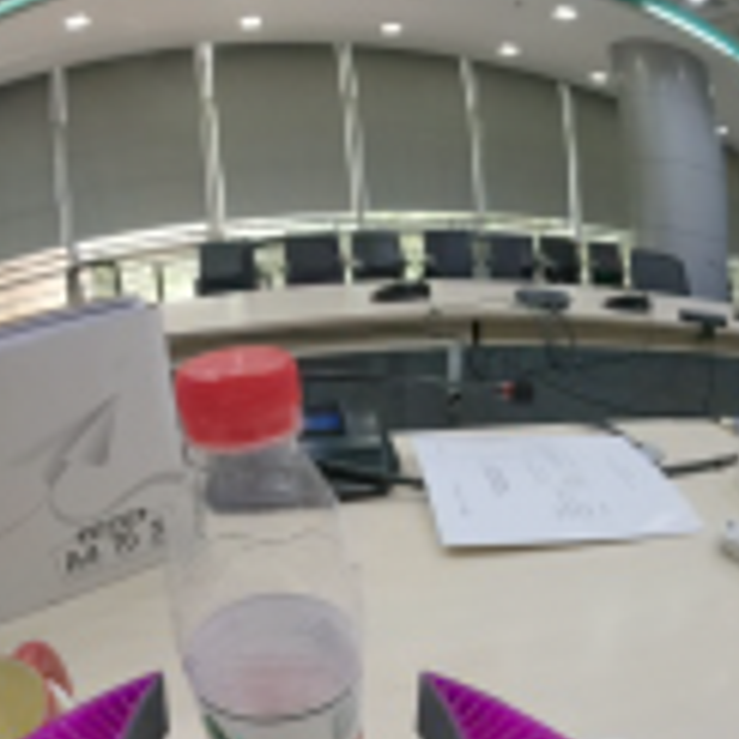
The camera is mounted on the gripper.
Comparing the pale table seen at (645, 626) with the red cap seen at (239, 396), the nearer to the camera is the red cap.
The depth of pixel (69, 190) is 4.18 metres.
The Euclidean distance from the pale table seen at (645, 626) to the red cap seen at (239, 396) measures 0.37 metres.
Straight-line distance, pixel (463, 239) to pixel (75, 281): 3.71 metres.
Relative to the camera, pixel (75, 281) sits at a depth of 4.21 metres.
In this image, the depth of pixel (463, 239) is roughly 5.24 metres.
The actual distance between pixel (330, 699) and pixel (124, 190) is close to 5.10 metres.
